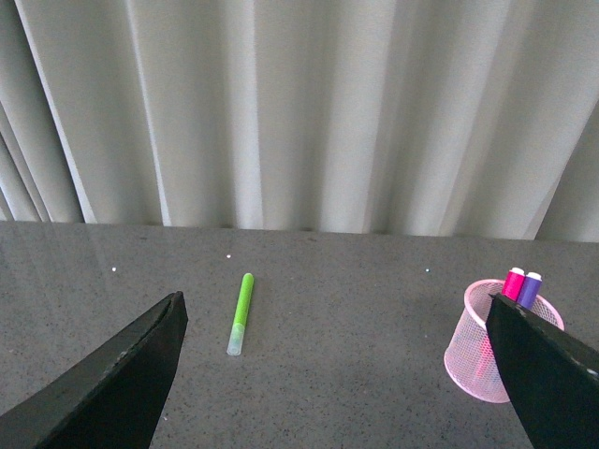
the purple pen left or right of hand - right
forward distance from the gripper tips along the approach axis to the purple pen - 19.7 centimeters
